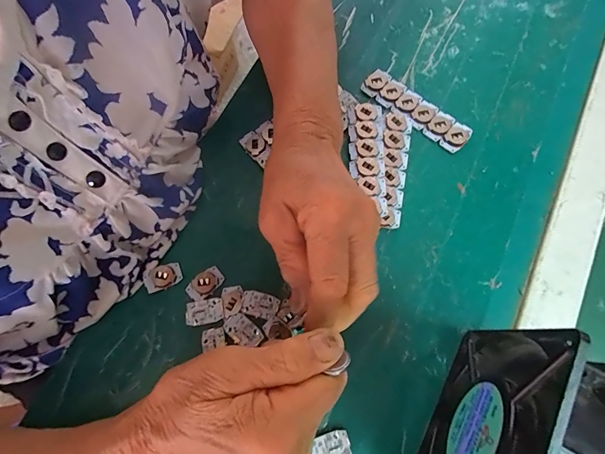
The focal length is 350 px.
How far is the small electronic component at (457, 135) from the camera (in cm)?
30.9
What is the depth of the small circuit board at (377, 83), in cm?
32.9
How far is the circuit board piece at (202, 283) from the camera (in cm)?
27.8
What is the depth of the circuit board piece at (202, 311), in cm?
26.8
